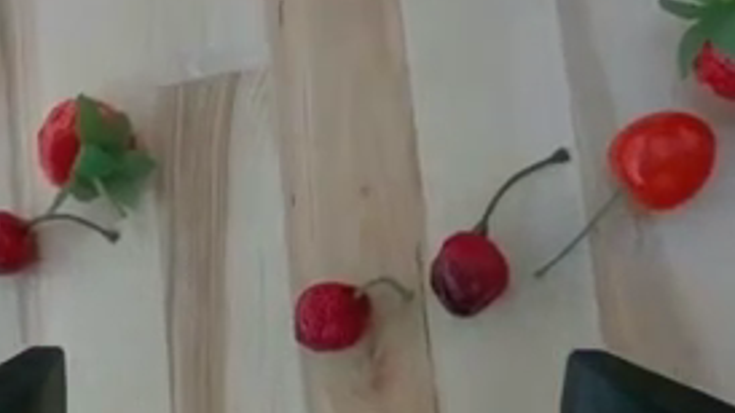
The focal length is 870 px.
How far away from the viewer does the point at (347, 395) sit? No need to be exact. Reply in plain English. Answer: 260 mm.
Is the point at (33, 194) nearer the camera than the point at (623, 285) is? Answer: Nope.
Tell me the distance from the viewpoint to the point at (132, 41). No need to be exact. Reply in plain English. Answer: Depth: 291 mm.
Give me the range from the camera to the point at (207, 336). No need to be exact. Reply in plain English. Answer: The camera is 272 mm from the point at (207, 336).
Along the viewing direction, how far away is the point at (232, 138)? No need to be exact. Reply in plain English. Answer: Depth: 278 mm.
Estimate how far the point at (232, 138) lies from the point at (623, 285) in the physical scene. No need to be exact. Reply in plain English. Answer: approx 124 mm
